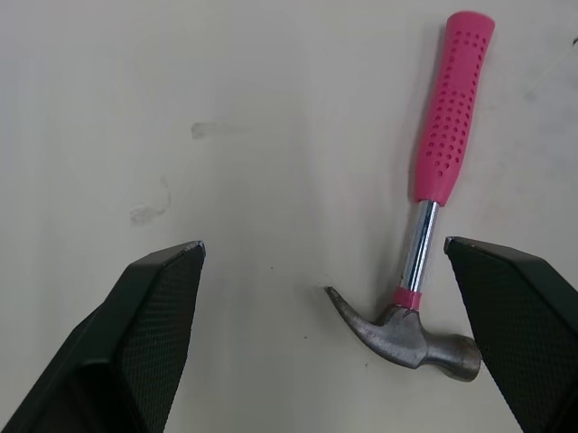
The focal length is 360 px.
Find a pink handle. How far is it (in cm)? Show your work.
Location: (468, 29)
Edge pixels: (430, 102), (472, 112)
Span in pixels = sqrt((472 - 430)^2 + (112 - 102)^2) = 43 px
Actual span: about 2.0 cm
Depth = focal length * actual span / span in pixels = 360 * 2.0 / 43 = 16.7 cm
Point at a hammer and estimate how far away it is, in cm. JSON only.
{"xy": [398, 337], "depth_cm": 15.2}
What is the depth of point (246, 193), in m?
0.180
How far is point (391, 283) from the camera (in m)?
0.168
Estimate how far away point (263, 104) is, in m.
0.188
